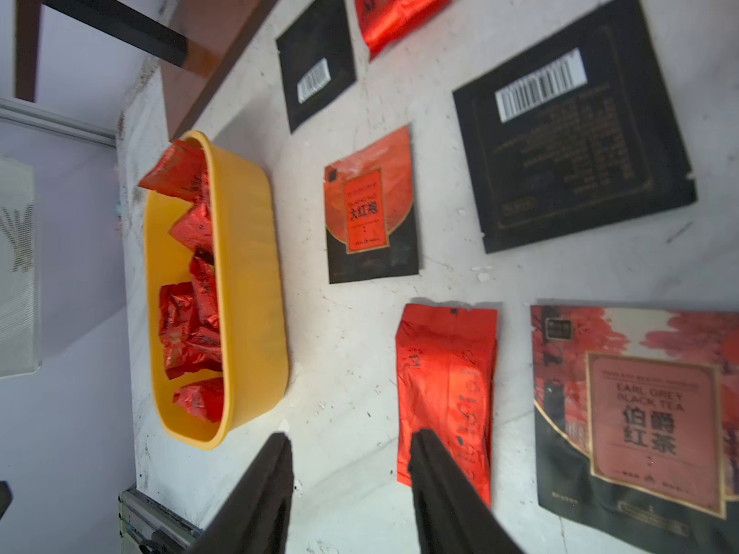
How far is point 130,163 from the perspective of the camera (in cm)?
56.8

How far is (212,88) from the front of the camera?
350 mm

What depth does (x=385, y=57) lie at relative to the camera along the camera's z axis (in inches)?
8.29

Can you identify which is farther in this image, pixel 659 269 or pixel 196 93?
pixel 196 93

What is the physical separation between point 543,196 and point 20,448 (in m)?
0.842

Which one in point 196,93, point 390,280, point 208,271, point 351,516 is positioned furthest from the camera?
point 196,93

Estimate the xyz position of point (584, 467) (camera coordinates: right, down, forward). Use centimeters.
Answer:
(9.4, 7.8, 14.6)

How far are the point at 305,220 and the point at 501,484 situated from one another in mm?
212

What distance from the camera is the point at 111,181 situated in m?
0.687

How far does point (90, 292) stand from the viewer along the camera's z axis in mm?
618

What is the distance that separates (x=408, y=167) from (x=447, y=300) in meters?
0.080

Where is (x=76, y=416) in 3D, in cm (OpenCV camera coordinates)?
(-57.1, 25.3, 56.8)

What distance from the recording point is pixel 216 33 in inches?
12.74

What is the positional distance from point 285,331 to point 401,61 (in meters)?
0.216

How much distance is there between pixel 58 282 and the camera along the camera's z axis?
58.1cm

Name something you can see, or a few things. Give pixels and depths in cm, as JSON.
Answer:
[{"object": "red emblem", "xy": [654, 408], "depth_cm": 13.1}, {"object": "red sachet", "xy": [447, 379], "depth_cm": 17.1}]

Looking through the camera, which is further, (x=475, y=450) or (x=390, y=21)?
(x=390, y=21)

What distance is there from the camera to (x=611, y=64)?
13.9cm
